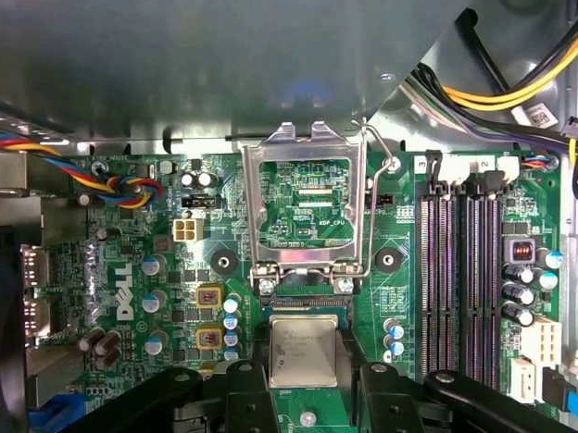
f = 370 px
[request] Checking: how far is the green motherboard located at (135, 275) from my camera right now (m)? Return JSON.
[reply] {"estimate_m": 0.168}
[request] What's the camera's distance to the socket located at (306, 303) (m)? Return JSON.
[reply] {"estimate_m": 0.164}
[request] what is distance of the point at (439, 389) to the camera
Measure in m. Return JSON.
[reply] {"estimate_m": 0.099}
